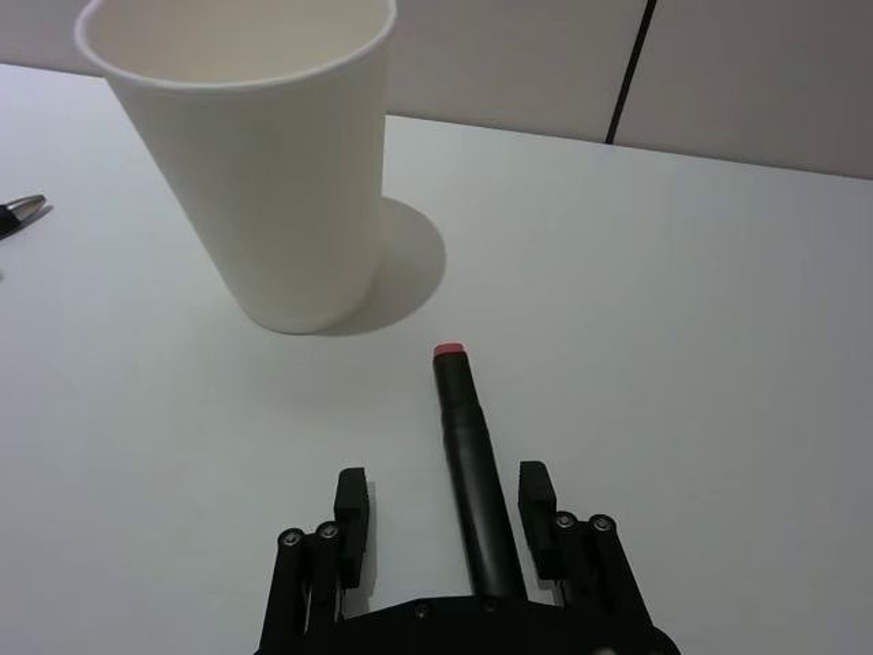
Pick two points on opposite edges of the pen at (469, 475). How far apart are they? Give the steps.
Actual size ≈ 1.6 cm
Opposite edges: (451, 479), (497, 469)
Apparent size = √((497 − 451)² + (479 − 469)²) = 47 px
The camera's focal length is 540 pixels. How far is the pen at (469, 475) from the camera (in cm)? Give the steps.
Depth = focal length × actual size / apparent size = 540 × 1.6 / 47 = 18.4 cm
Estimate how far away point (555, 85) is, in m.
0.312
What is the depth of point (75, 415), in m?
0.213
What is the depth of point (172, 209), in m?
0.274
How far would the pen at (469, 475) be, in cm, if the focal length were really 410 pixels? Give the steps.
Depth = focal length × actual size / apparent size = 410 × 1.6 / 47 = 14.0 cm
